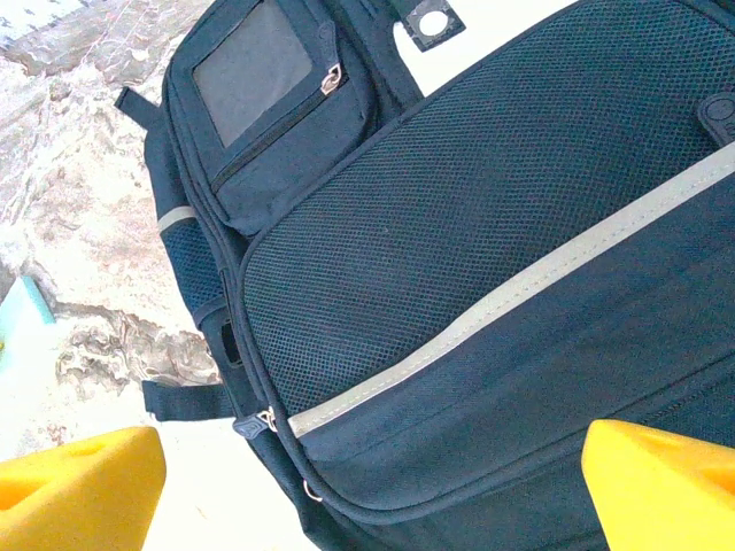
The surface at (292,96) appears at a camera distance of 26.4 centimetres.
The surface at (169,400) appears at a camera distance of 32.2 centimetres.
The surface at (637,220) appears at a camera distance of 15.8 centimetres.
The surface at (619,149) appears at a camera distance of 17.1 centimetres.
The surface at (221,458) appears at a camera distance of 30.8 centimetres.
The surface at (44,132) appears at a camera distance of 52.6 centimetres.
